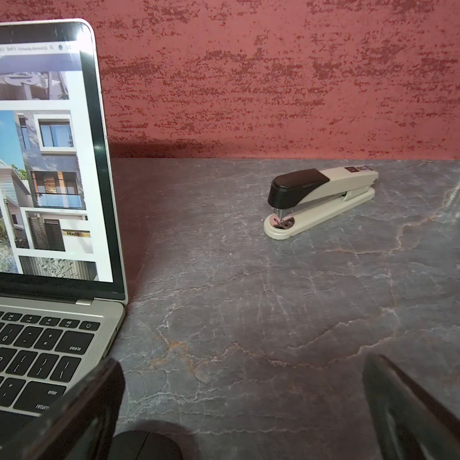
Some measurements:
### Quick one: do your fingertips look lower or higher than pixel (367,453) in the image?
higher

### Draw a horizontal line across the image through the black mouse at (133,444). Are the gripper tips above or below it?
above

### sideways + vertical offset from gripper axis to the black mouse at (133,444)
left 0.066 m, then down 0.094 m

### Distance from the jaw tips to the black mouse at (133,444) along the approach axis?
roughly 0.021 m

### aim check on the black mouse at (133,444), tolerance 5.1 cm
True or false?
false

